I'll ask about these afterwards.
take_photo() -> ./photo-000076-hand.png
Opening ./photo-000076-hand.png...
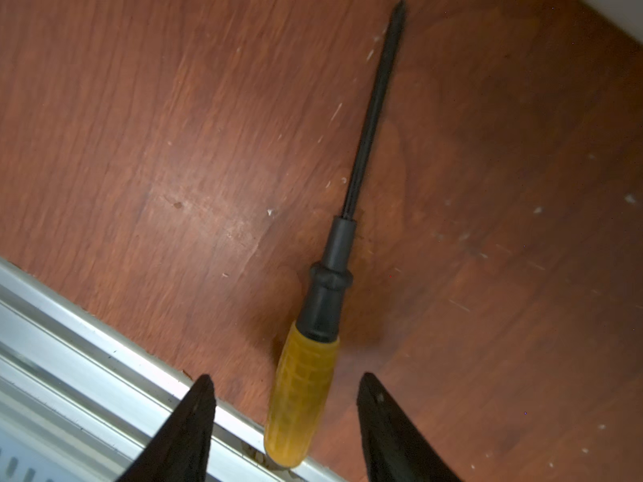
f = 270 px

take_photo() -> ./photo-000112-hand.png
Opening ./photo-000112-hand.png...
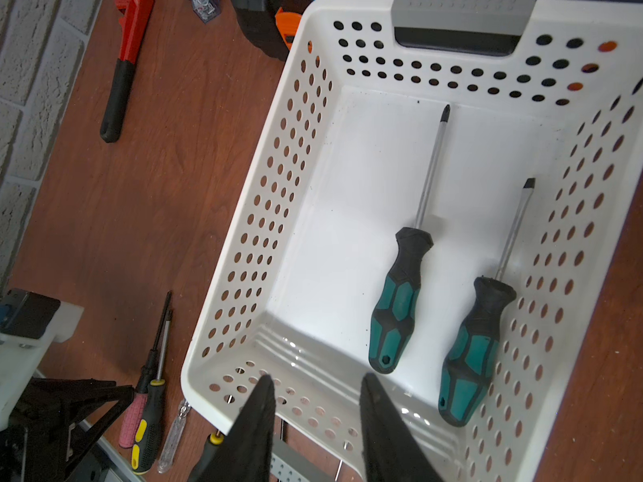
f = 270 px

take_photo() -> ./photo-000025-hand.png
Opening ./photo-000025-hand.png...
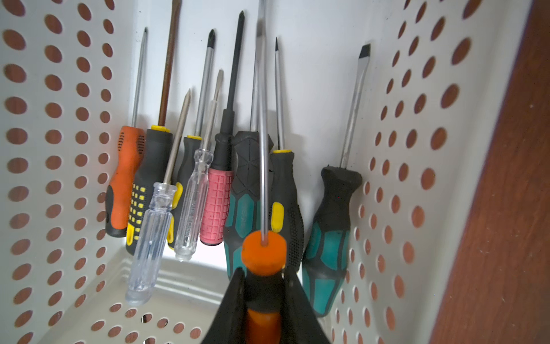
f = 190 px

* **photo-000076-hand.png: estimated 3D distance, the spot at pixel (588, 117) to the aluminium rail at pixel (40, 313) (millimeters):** 234
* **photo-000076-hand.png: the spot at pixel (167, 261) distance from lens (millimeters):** 110
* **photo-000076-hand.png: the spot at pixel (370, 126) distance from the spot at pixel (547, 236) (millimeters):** 74
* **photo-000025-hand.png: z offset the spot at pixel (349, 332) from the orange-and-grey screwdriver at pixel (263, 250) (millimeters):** 43
